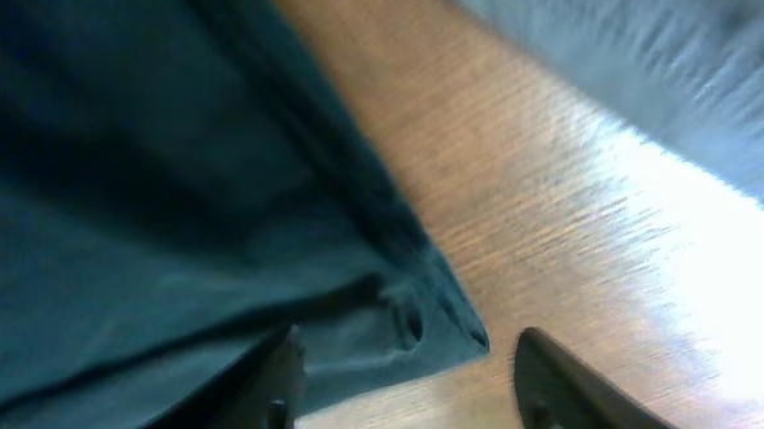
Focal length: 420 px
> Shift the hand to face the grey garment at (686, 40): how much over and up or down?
Roughly 5.3cm to the right and 6.5cm up.
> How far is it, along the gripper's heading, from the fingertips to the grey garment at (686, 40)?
The grey garment at (686, 40) is 1.2cm ahead.
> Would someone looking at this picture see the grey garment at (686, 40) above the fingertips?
Yes.
